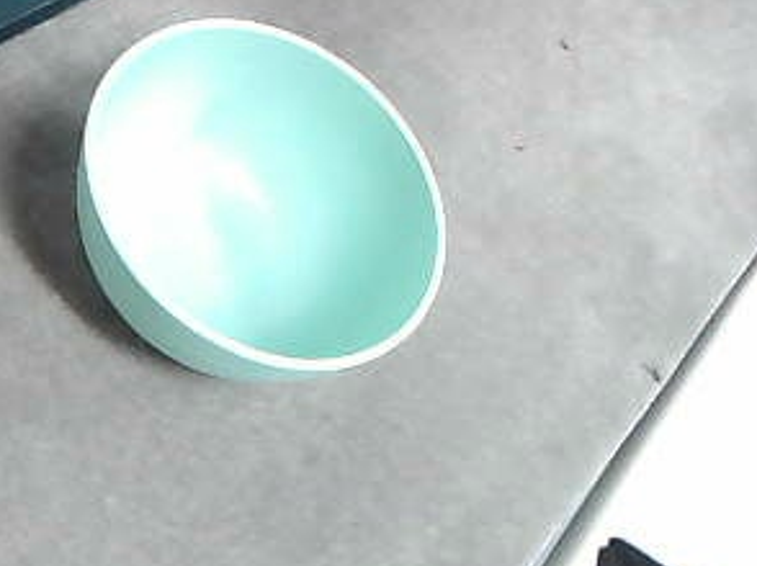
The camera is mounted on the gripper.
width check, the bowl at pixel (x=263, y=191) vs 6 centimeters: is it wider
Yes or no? yes
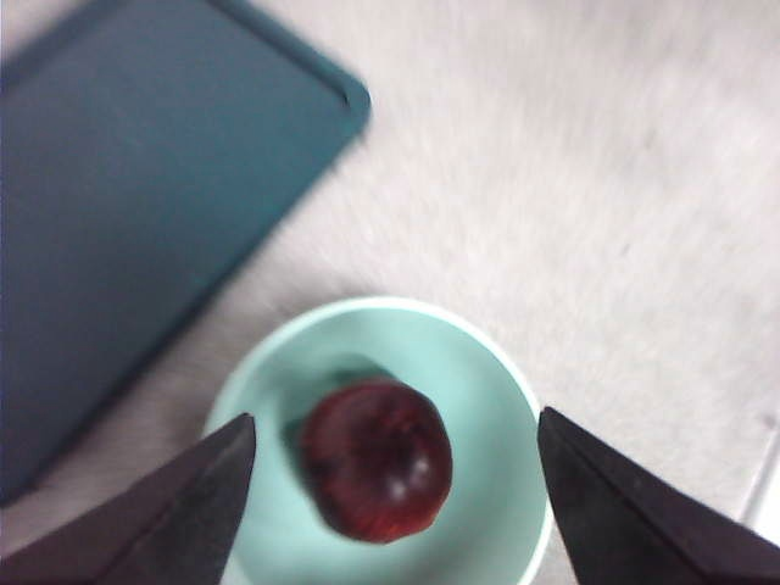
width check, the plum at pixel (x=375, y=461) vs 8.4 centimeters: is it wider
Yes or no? no
